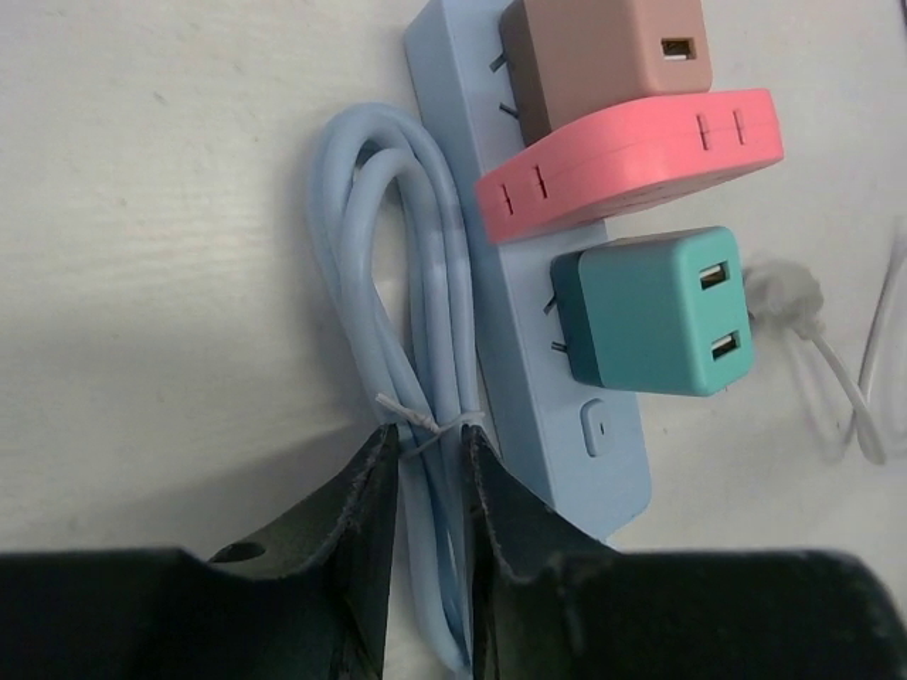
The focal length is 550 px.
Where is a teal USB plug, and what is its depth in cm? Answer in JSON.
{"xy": [652, 312], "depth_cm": 13.7}
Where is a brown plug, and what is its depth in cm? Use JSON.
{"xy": [601, 57], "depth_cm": 12.6}
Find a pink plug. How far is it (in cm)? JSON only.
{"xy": [631, 156], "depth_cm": 10.7}
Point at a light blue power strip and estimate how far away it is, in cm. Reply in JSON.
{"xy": [527, 371], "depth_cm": 16.1}
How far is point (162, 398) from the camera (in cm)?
13.5
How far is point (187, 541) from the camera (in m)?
0.139
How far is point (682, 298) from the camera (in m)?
0.130
